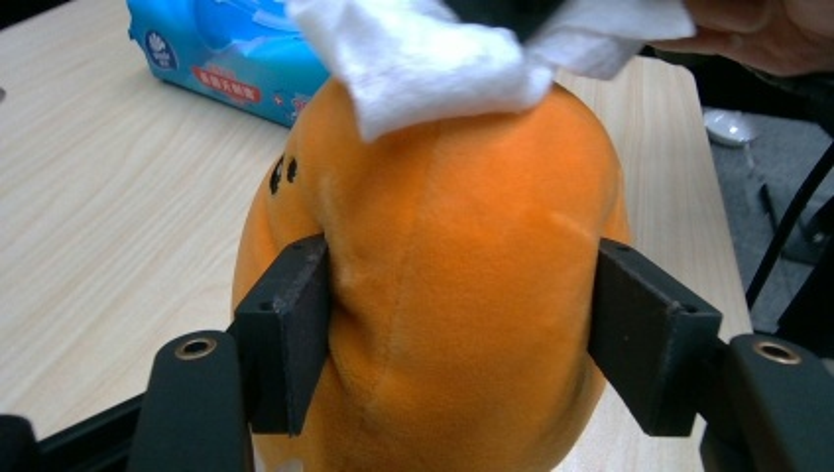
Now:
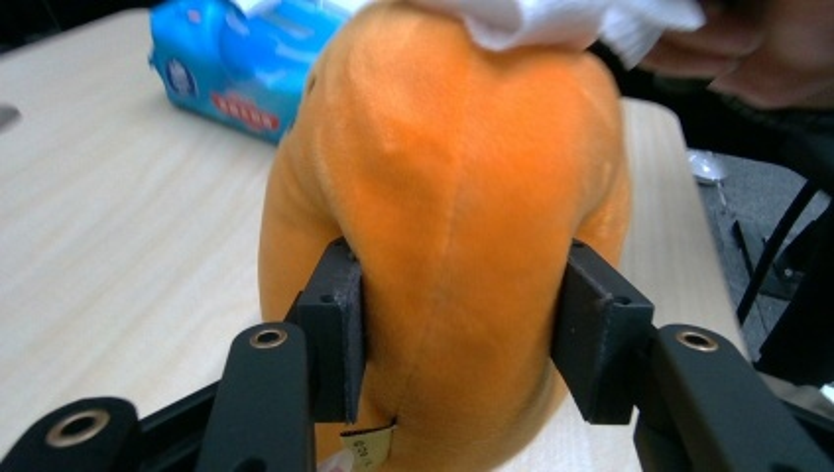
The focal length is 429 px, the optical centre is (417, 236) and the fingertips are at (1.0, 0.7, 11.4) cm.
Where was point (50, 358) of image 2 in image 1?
[28, 343]
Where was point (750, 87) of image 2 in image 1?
[763, 57]
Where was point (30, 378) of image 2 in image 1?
[8, 363]
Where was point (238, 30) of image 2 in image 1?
[215, 0]
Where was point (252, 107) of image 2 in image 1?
[233, 78]
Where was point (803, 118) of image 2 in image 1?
[823, 84]
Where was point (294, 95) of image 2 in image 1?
[271, 66]
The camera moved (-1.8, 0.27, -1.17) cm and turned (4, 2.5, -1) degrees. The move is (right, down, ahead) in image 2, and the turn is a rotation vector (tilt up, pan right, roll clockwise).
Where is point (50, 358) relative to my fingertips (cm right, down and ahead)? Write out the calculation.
Same point in image 1: (28, 343)
Lens distortion: small
Corrected for the turn = (28, 343) rotated by (-4, -2.5, 1) degrees = (-18, 373)
Disparity in x = -18 - 50 = -68 px
Pixels from centre = -18 - 417 = -435 px
Depth = (focal length · move right - pixels from centre · move ahead) / disparity = (429 · (-1.8) - (-435) · (-1.17)) / (-68) = (-772.2 - 508.95) / (-68) = -1281.15 / (-68) = 18.8 cm
Right of the camera ≈ -16.3 cm
Down from the camera ≈ 5.4 cm
From the fingertips = (right, down, depth) - fingertips = (-16.3, 5.4, 18.8) - (1.0, 0.7, 11.4) = (-17.3, 4.7, 7.4) cm
If I closed now, would that point be between the fingertips? no
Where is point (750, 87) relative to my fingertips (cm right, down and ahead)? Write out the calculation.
Same point in image 1: (763, 57)
Lens distortion: small
Corrected for the turn = (763, 57) rotated by (-4, -2.5, 1) degrees = (728, 102)
Disparity in x = 728 - 750 = -22 px
Pixels from centre = 728 - 417 = 311 px
Depth = (focal length · move right - pixels from centre · move ahead) / disparity = (429 · (-1.8) - 311 · (-1.17)) / (-22) = (-772.2 - (-363.87)) / (-22) = -408.33 / (-22) = 18.6 cm
Right of the camera ≈ 14.7 cm
Down from the camera ≈ -6.5 cm
From the fingertips = (right, down, depth) - fingertips = (14.7, -6.5, 18.6) - (1.0, 0.7, 11.4) = (13.7, -7.2, 7.2) cm
If I closed now, would that point be between the fingertips? no
